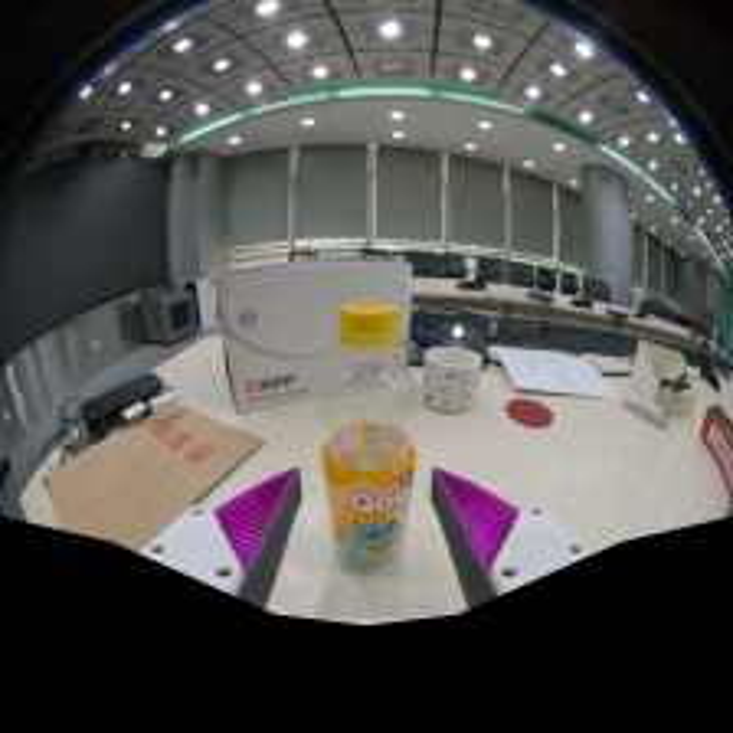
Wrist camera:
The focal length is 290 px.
Q: need width of the small bottle @ [368, 453]
Reply in plain English.
A: The true width of the small bottle @ [368, 453] is 0.043 meters.
Q: distance camera the small bottle @ [368, 453]
Reply in plain English.
A: The camera is separated from the small bottle @ [368, 453] by 0.150 meters.
Q: Guess how far the cardboard box @ [279, 322] is from the lens. Reply in plain English.
A: In camera coordinates, the cardboard box @ [279, 322] has a depth of 0.398 meters.
